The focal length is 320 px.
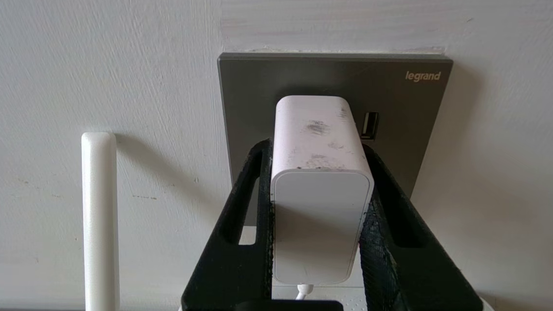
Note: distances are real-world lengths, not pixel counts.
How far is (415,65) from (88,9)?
0.125 meters

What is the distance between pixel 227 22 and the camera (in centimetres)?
12.0

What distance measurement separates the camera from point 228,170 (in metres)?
0.161

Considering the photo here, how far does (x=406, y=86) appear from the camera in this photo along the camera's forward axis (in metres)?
0.121

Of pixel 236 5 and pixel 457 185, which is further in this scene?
pixel 457 185

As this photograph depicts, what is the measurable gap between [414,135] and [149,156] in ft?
0.413

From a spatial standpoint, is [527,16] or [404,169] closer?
[527,16]

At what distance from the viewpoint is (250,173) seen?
0.362ft

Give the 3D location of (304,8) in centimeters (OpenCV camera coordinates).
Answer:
(1.0, -5.3, 11.5)

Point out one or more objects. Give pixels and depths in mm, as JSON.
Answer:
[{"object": "dark grey wall socket", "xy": [333, 80], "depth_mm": 122}, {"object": "adapter", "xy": [321, 179], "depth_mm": 93}]

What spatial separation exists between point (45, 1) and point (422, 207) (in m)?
0.191

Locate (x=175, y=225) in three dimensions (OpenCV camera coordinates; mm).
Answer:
(-60, 41, 186)

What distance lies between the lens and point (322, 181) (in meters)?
0.093

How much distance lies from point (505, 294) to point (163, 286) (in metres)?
0.235

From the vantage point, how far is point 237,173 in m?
0.151

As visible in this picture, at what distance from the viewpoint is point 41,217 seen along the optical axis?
0.628 feet

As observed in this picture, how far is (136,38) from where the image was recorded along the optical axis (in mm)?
127

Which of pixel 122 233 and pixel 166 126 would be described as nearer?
pixel 166 126
